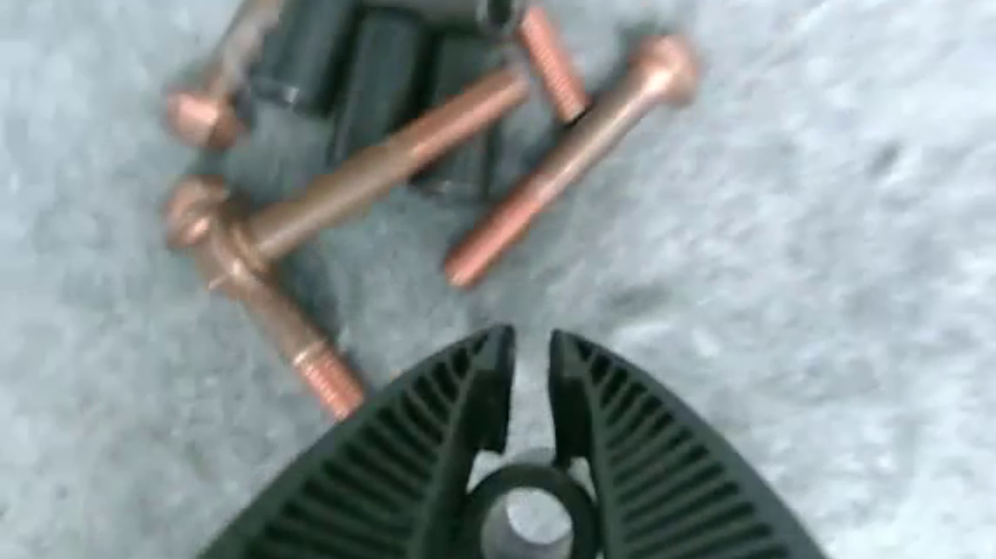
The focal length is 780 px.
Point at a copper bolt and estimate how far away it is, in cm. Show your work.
Position in the image: (664, 72)
Edges: (471, 284), (689, 46)
Apparent size = sqrt((689 - 471)^2 + (284 - 46)^2) = 323 px
True size: about 7.4 cm
Distance = focal length * true size / apparent size = 780 * 7.4 / 323 = 17.9 cm
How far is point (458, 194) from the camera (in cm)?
17.2
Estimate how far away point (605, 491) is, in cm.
9.3
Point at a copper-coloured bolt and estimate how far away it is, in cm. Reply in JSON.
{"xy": [202, 119], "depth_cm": 17.3}
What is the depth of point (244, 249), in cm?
16.3
